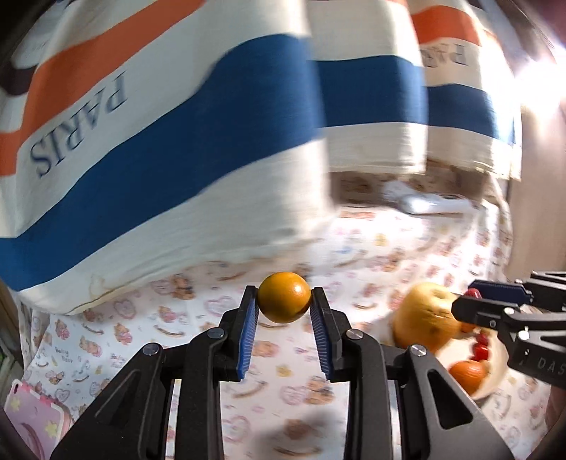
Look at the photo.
1. How far is the spot at pixel (x=255, y=349) from where the picture was taken? [cm] Roughly is fine.
24cm from the camera.
2. camera to the spot at pixel (x=229, y=340) distance pls
[cm] Roughly is fine.
8cm from the camera.
3. please estimate depth for the spot at pixel (x=329, y=166)
[cm] Roughly is fine.
Looks like 18cm.
4. Depth ordering question: the spot at pixel (x=115, y=301) in front of the spot at pixel (x=377, y=291) relative to the camera?
Yep.
